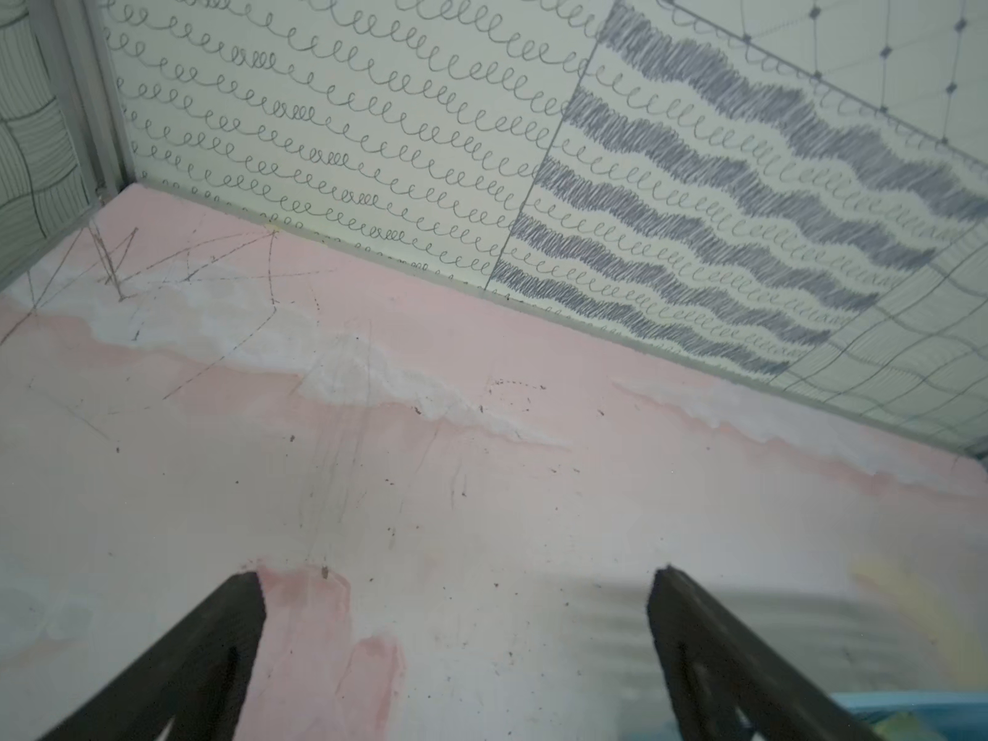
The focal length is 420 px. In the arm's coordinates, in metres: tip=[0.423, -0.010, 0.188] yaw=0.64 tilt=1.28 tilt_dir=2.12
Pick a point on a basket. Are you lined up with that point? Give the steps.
Basket: at (930, 702)
Going straight down, the gripper lands at: (356, 717)
Error right in the image ~ 0.296 m
Error up in the image ~ 0.006 m
Image right, in the arm's axes = (cos(yaw), sin(yaw)) = (cos(0.64), sin(0.64)) = (0.802, 0.597)
Image up, in the arm's axes = (-sin(yaw), cos(yaw)) = (-0.597, 0.802)
Move = error right * image right + error up * image up = 0.296 * (0.802, 0.597) + 0.006 * (-0.597, 0.802) = (0.234, 0.182) m
Goal = tip + move = (0.423, -0.010) + (0.234, 0.182) = (0.657, 0.172) m
Length of the move = sqrt(0.234**2 + 0.182**2) = 0.296 m
Lined up (within 0.02 m)? 0.296 >= 0.02, so no
